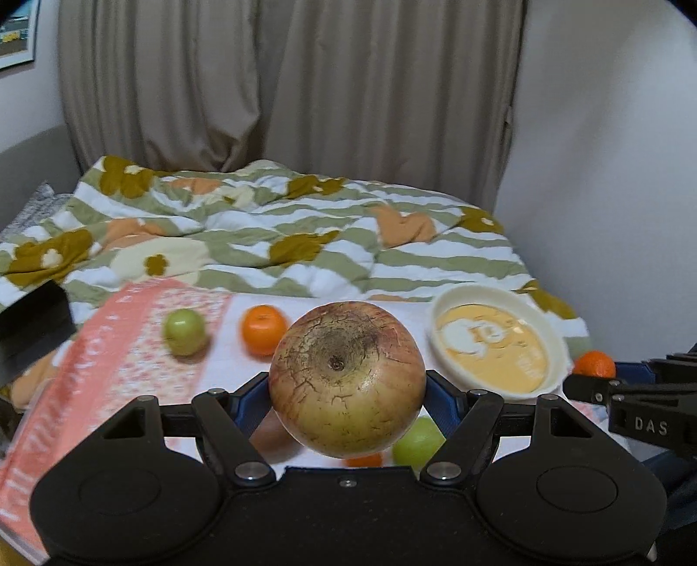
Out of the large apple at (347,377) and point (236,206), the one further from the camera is point (236,206).
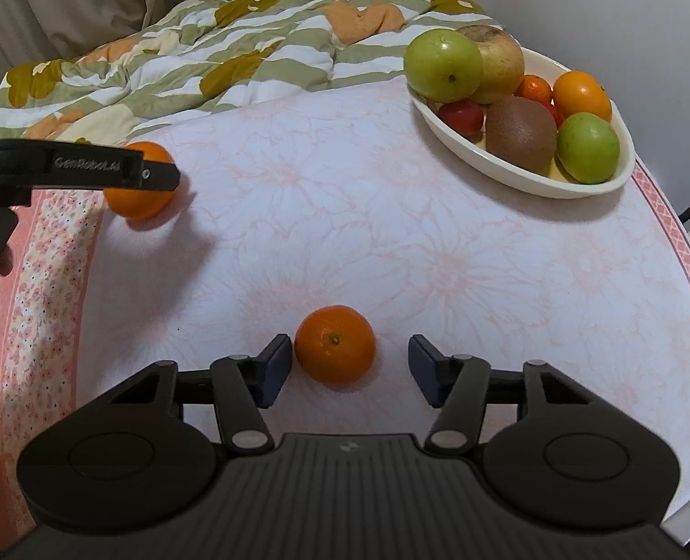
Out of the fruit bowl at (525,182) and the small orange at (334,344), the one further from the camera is the fruit bowl.
